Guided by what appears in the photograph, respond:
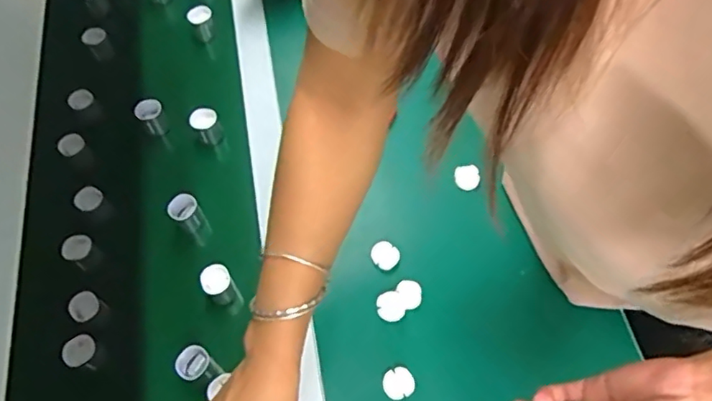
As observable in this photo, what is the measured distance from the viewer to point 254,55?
29.79 inches

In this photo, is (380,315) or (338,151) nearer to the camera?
(338,151)

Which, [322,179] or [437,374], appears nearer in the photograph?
[322,179]

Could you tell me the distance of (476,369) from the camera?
1.805 ft

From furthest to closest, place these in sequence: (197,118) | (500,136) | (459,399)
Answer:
1. (197,118)
2. (459,399)
3. (500,136)

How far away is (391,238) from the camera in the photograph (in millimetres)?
600

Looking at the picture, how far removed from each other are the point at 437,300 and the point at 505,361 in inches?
3.32

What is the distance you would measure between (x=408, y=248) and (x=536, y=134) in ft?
1.16

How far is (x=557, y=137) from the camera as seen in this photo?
254mm

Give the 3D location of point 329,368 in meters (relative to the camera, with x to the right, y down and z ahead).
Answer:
(-0.025, 0.158, 0.539)

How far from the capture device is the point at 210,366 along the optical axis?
1.797ft

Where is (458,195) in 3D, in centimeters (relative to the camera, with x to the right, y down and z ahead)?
(11.1, -0.5, 62.9)

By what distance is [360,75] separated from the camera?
0.38 meters

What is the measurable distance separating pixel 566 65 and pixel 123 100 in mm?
608

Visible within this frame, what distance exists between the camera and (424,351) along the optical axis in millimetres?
555

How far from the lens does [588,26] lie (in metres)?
0.22

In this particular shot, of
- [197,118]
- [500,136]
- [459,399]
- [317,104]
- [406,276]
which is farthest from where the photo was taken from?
[197,118]

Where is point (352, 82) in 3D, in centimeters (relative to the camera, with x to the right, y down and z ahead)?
(-0.3, -7.9, 38.5)

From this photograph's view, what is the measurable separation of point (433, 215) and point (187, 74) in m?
0.39

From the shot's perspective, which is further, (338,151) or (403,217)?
(403,217)

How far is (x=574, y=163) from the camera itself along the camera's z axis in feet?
0.88

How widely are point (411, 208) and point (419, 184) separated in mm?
28

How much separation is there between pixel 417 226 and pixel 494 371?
16.2 cm
